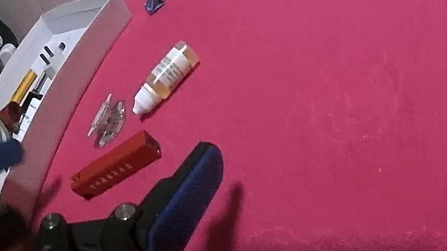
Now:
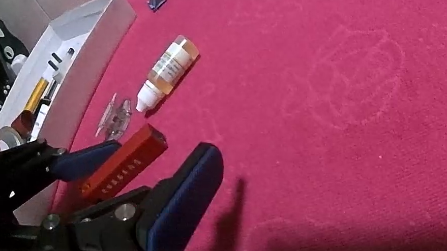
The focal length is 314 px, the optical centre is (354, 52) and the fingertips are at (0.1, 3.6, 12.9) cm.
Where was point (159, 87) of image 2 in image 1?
[157, 91]
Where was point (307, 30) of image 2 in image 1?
[310, 47]
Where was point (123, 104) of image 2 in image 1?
[117, 106]
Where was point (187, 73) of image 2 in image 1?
[186, 79]
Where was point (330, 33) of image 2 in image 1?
[332, 52]
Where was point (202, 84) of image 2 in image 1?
[201, 91]
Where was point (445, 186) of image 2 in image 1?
[440, 199]
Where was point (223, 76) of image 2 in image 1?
[223, 85]
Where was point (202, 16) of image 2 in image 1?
[202, 24]
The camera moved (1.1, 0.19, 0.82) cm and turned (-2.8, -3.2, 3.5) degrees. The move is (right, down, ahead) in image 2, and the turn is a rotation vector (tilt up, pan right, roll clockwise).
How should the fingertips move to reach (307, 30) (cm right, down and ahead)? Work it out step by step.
Same point in image 1: (310, 47)
Lens distortion: small
With the camera's turn undone = (310, 47) rotated by (2.8, 3.2, -3.5) degrees = (327, 34)
Shift in x = 327 − 307 = 20 px
Pixels from centre = 327 − 354 = -27 px
Depth = (focal length × move right − pixels from centre × move ahead) / shift = (314 × 1.1 − (-27) × 0.82) / 20 = (345.4 − (-22.14)) / 20 = 367.54 / 20 = 18.4 cm
Right of the camera = (x − centre x) × depth / focal length = (307 − 354) × 18.4 / 314 = -2.8 cm
Down from the camera = (y − centre y) × depth / focal length = (30 − 52) × 18.4 / 314 = -1.3 cm
Offset = (right, down, depth) − fingertips = (-2.8, -1.3, 18.4) − (0.1, 3.6, 12.9) = (-2.9, -4.9, 5.5) cm
Is that point where the fingertips would close? no
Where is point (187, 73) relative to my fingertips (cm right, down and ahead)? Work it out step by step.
Same point in image 1: (186, 79)
Lens distortion: large, but it mostly cancels out here
With the camera's turn undone = (186, 79) rotated by (2.8, 3.2, -3.5) degrees = (210, 72)
Shift in x = 210 − 187 = 23 px
Pixels from centre = 210 − 354 = -144 px
Depth = (focal length × move right − pixels from centre × move ahead) / shift = (314 × 1.1 − (-144) × 0.82) / 23 = (345.4 − (-118.08)) / 23 = 463.48 / 23 = 20.2 cm
Right of the camera ≈ -12.0 cm
Down from the camera ≈ 1.5 cm
Offset = (right, down, depth) − fingertips = (-12.0, 1.5, 20.2) − (0.1, 3.6, 12.9) = (-12.1, -2.1, 7.3) cm
Is that point where the fingertips would close? no
